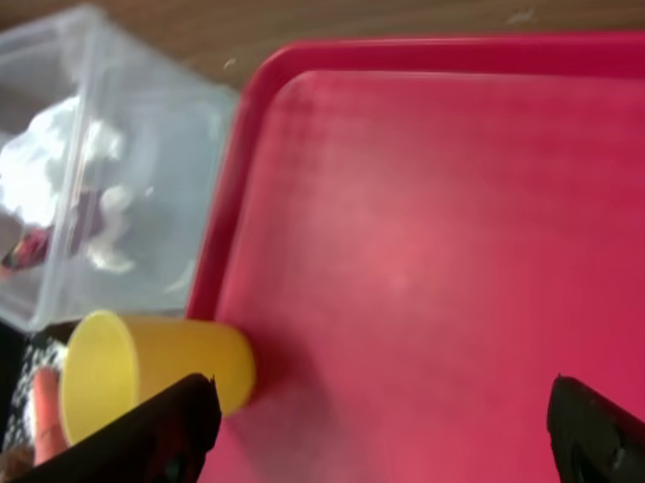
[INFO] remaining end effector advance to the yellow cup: 10 cm
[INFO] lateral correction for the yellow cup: left
